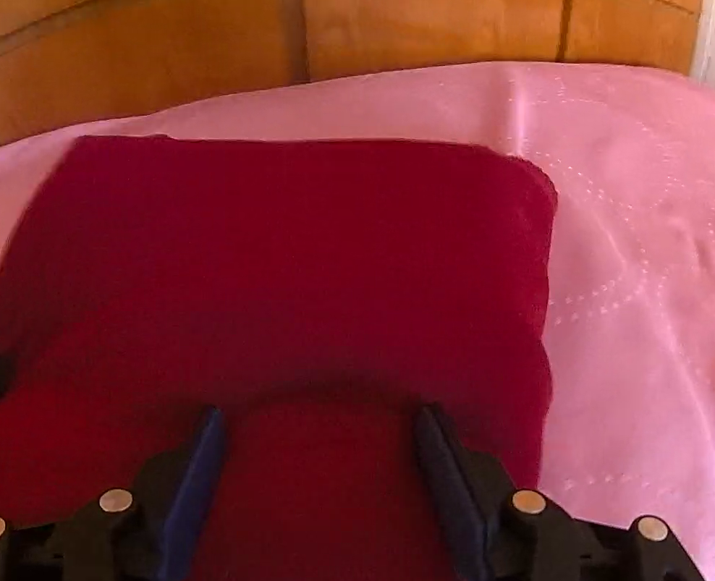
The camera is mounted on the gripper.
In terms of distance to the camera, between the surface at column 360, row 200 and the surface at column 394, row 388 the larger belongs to the surface at column 360, row 200.
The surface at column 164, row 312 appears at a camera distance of 0.141 metres.
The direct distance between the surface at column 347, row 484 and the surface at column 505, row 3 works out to 0.608 metres.
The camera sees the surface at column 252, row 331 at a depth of 0.135 metres.
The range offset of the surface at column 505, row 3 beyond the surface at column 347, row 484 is 0.380 metres.
